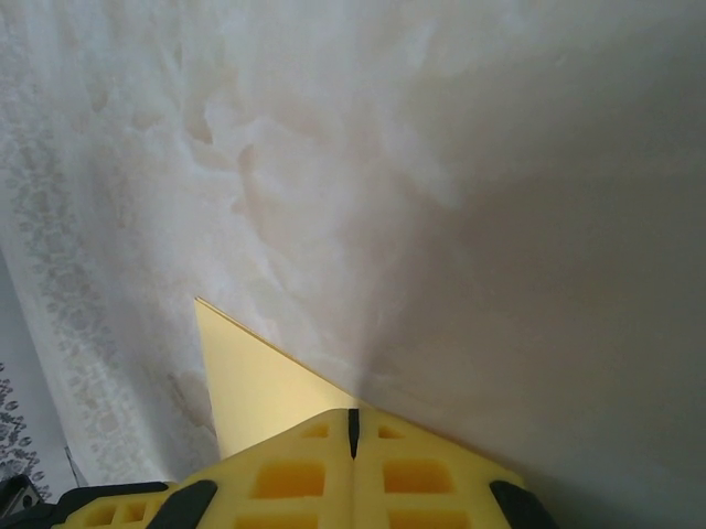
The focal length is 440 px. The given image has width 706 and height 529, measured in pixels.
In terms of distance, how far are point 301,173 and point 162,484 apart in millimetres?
160

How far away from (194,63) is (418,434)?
96mm

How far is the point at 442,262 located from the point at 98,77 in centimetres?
14.6

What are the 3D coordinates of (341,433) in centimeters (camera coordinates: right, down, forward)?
(-0.2, 3.0, 7.8)

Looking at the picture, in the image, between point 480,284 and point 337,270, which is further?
point 337,270

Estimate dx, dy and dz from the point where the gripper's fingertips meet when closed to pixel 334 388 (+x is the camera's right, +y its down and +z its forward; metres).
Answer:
(-0.005, -0.008, 0.005)

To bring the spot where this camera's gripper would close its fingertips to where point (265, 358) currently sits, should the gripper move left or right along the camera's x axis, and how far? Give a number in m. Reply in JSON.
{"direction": "left", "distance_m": 0.024}

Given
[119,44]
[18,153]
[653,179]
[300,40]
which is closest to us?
[653,179]

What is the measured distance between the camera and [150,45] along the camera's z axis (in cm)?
11.5

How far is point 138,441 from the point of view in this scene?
26.7 centimetres

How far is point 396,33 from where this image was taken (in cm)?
6.2

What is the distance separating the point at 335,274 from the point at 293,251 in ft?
0.044

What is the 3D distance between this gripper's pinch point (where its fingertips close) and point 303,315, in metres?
0.028

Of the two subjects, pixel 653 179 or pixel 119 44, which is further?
pixel 119 44

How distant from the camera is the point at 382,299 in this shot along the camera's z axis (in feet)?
0.261

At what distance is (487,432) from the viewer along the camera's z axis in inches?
2.79

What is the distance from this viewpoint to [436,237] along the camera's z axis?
0.067m

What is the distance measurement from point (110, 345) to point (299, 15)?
0.232m

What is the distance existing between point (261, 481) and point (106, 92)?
14.1cm

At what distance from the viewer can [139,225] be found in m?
0.159

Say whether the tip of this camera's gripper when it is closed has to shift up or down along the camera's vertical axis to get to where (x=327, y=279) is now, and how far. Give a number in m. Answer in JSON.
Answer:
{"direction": "up", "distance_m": 0.033}

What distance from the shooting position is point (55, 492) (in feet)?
2.112

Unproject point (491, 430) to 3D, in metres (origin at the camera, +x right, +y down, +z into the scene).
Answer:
(0.022, 0.026, 0.070)

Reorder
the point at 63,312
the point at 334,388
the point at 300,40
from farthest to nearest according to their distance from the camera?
the point at 63,312 → the point at 334,388 → the point at 300,40

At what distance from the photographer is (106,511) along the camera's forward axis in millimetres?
165

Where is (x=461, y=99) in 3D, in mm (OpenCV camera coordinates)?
(15, -23, 58)

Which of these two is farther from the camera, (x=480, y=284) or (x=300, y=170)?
(x=300, y=170)
